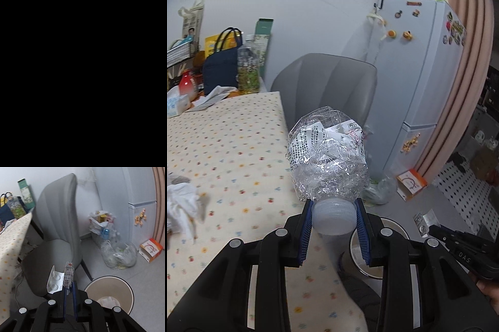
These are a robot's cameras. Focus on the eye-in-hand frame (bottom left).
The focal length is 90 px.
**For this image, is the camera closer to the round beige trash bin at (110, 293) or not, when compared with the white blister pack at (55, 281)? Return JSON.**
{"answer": false}

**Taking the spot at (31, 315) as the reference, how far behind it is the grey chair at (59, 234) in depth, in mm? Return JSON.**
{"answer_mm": 664}

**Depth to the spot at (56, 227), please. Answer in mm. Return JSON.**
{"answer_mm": 696}

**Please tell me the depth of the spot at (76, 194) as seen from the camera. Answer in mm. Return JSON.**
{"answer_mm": 950}

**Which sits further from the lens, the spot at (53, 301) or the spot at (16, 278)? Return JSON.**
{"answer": "spot at (16, 278)"}

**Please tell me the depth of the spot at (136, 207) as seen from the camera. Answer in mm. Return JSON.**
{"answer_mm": 630}

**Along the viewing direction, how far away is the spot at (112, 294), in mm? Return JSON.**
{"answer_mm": 534}

